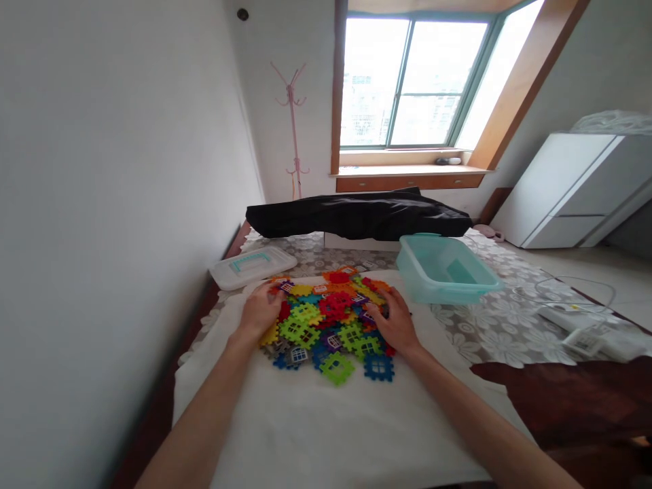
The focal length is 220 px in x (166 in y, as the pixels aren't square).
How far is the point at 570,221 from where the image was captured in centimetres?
205.8

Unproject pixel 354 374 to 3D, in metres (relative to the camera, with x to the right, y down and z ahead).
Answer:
(0.051, 0.310, 0.399)

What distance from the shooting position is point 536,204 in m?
2.053

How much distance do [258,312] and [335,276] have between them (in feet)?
0.834

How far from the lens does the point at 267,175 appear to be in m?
1.690

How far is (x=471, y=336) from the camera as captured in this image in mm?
483

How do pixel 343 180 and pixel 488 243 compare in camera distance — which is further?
pixel 343 180

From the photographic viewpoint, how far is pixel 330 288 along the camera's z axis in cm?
55.1

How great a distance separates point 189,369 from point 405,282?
0.551m

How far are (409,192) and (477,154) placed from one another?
210.4cm

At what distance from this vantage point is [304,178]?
1.711 meters

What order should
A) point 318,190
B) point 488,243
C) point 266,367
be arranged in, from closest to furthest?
1. point 266,367
2. point 488,243
3. point 318,190

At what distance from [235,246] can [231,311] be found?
381 mm

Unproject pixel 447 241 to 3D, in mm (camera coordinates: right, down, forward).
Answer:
(360, -14, 651)

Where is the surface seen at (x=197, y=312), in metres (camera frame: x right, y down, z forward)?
(-0.327, 0.227, 0.541)

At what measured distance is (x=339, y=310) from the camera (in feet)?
1.547

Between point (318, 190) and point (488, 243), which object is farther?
point (318, 190)

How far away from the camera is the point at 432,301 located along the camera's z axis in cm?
55.8

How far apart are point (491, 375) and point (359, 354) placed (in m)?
0.243

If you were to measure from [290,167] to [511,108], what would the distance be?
6.377 ft

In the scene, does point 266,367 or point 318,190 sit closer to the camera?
point 266,367

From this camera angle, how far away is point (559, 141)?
1733 millimetres

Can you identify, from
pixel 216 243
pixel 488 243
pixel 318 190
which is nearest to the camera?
pixel 216 243
